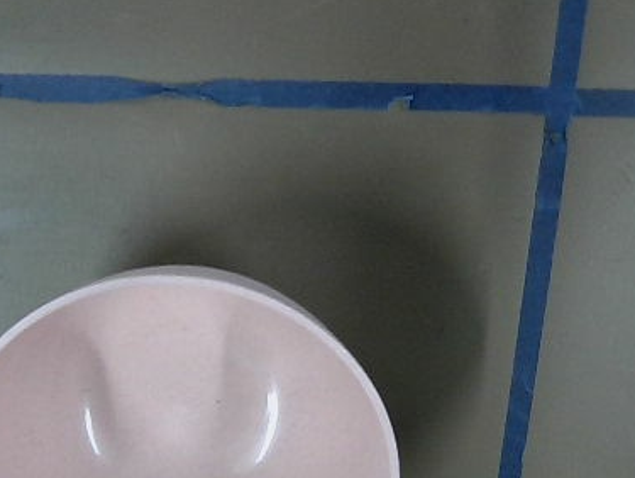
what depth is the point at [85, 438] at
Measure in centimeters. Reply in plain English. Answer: The point at [85, 438] sits 31.0 cm from the camera.
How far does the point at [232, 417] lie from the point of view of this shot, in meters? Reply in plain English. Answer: Looking through the camera, the point at [232, 417] is about 0.317 m away.
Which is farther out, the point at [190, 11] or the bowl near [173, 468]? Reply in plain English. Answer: Between the point at [190, 11] and the bowl near [173, 468], the greater distance from the camera belongs to the bowl near [173, 468].
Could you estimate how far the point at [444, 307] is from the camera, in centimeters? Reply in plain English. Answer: The range from the camera to the point at [444, 307] is 31.2 cm.
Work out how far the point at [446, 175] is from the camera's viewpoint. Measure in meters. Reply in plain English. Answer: The distance between the lens and the point at [446, 175] is 0.298 m.
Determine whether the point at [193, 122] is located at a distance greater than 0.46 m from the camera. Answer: nope
